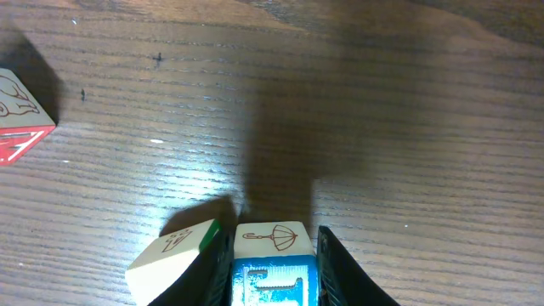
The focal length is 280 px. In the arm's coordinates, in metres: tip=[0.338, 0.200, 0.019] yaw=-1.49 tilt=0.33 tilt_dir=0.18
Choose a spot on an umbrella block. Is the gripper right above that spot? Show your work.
Umbrella block: pixel (270, 240)
Where the gripper would land: (268, 253)
Offset right in the image: about 0.000 m
Offset up in the image: about 0.002 m
Image right, in the arm's axes = (cos(yaw), sin(yaw)) = (cos(-1.49), sin(-1.49)) = (0.081, -0.997)
Image up, in the arm's axes = (-sin(yaw), cos(yaw)) = (0.997, 0.081)
Move = offset right * image right + offset up * image up = 0.000 * (0.081, -0.997) + 0.002 * (0.997, 0.081) = (0.002, 0.000) m
Target = tip + move = (0.338, 0.200) + (0.002, 0.000) = (0.340, 0.200) m
Length of the move = sqrt(0.002^2 + 0.000^2) = 0.002 m
Lined up (within 0.02 m)? 0.002 < 0.02, so yes
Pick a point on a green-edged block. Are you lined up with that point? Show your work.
Green-edged block: pixel (174, 253)
Where the gripper would land: (268, 253)
Offset right in the image: about -0.037 m
Offset up in the image: about -0.005 m
Image right, in the arm's axes = (cos(yaw), sin(yaw)) = (cos(-1.49), sin(-1.49)) = (0.081, -0.997)
Image up, in the arm's axes = (-sin(yaw), cos(yaw)) = (0.997, 0.081)
Move = offset right * image right + offset up * image up = -0.037 * (0.081, -0.997) + (-0.005) * (0.997, 0.081) = (-0.008, 0.036) m
Target = tip + move = (0.338, 0.200) + (-0.008, 0.036) = (0.330, 0.236) m
Length of the move = sqrt((-0.008)^2 + 0.036^2) = 0.037 m
Lined up (within 0.02 m)? 0.037 >= 0.02, so no
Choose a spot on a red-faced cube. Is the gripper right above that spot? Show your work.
Red-faced cube: pixel (19, 118)
Where the gripper would land: (268, 253)
Offset right in the image: about -0.098 m
Offset up in the image: about 0.046 m
Image right, in the arm's axes = (cos(yaw), sin(yaw)) = (cos(-1.49), sin(-1.49)) = (0.081, -0.997)
Image up, in the arm's axes = (-sin(yaw), cos(yaw)) = (0.997, 0.081)
Move = offset right * image right + offset up * image up = -0.098 * (0.081, -0.997) + 0.046 * (0.997, 0.081) = (0.038, 0.101) m
Target = tip + move = (0.338, 0.200) + (0.038, 0.101) = (0.376, 0.301) m
Length of the move = sqrt(0.038^2 + 0.101^2) = 0.108 m
Lined up (within 0.02 m)? 0.108 >= 0.02, so no
